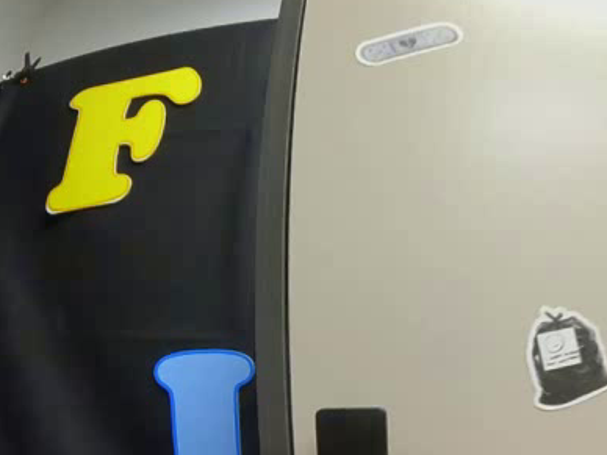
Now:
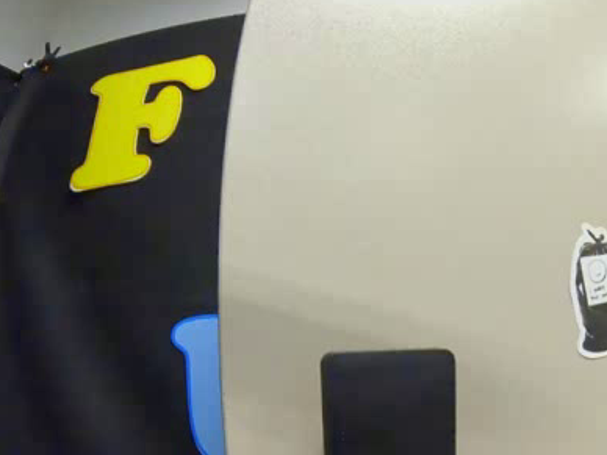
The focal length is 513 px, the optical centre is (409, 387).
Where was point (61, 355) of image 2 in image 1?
[37, 389]
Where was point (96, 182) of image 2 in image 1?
[73, 203]
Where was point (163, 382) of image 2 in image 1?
[144, 420]
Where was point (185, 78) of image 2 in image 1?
[169, 92]
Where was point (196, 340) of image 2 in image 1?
[183, 376]
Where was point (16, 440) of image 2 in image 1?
out of view
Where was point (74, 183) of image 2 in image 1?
[50, 204]
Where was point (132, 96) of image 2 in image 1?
[113, 110]
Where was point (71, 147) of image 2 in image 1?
[48, 165]
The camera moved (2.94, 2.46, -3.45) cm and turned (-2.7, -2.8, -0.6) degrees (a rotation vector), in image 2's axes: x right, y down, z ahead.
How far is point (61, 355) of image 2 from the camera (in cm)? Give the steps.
Match in image 1: (37, 389)
Lens distortion: too large to triangulate
Estimated depth ≈ 69.4 cm
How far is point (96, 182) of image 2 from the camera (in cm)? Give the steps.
Match in image 1: (73, 203)
Lens distortion: too large to triangulate
Estimated depth ≈ 69.3 cm
